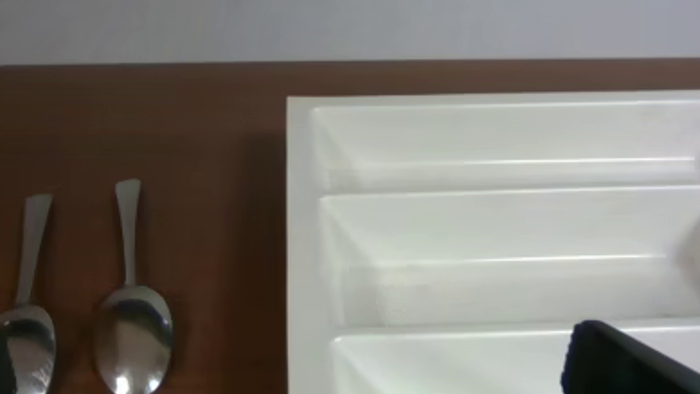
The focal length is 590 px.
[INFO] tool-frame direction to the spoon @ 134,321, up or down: down
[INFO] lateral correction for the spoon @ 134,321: left
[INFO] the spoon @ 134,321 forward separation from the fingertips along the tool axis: 16.1 cm
